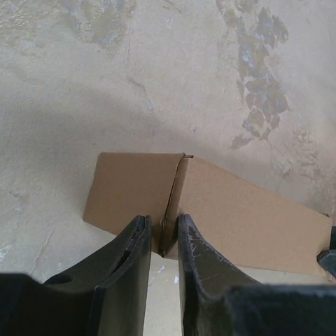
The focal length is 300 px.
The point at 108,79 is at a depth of 8.7 inches.
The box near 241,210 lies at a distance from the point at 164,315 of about 5.8 inches.
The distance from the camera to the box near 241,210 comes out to 6.9 inches.
